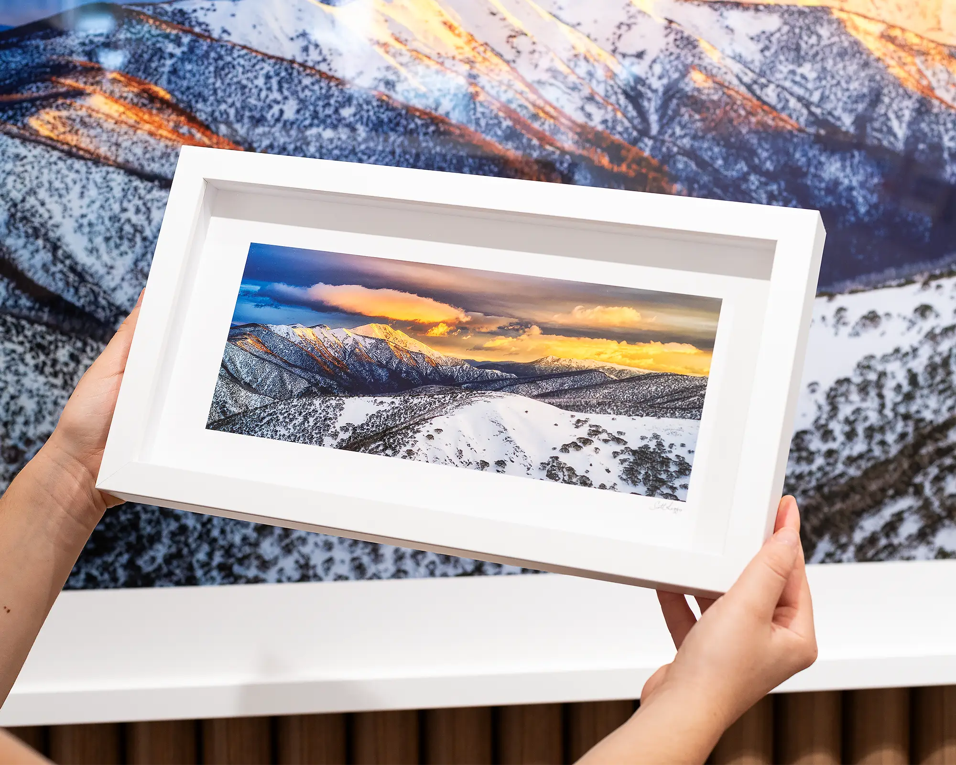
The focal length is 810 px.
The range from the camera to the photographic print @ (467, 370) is 519mm.
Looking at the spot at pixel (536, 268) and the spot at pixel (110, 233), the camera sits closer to the spot at pixel (536, 268).
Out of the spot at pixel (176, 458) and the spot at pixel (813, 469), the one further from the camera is the spot at pixel (813, 469).
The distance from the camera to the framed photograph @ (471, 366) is 519mm.
